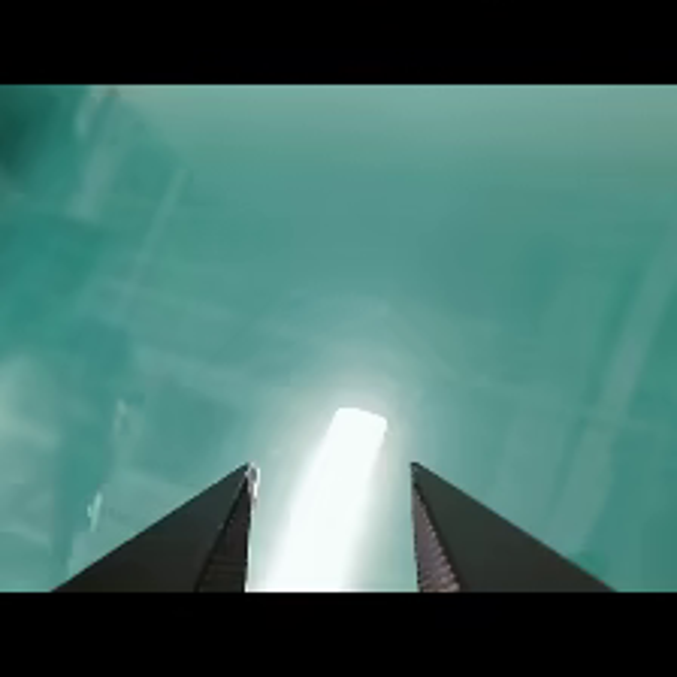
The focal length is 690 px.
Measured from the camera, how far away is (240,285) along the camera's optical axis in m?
0.43

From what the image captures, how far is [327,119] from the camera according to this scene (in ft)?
1.43

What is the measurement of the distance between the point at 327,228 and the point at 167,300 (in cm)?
11.4

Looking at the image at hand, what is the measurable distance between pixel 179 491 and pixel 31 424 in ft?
0.40

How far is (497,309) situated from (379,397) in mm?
79

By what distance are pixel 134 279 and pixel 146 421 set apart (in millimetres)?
99

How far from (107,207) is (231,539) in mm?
393

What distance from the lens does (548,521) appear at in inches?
13.37

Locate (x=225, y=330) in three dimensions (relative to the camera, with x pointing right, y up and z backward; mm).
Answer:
(-42, 28, -429)

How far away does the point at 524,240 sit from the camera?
14.77 inches

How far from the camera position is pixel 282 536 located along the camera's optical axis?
38.4cm

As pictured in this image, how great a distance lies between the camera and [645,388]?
1.108 feet

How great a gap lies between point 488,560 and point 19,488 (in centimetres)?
39.4

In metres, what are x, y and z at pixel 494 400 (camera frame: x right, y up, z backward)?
(0.105, -0.013, -0.362)

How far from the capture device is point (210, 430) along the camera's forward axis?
41.6 centimetres

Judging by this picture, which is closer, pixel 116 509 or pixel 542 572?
pixel 542 572

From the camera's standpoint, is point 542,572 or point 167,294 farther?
point 167,294

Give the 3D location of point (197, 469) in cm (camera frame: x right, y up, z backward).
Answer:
(-5.7, -5.6, -41.2)

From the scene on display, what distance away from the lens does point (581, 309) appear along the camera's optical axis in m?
0.36

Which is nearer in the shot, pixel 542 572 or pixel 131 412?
pixel 542 572

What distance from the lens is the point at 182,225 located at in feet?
1.51
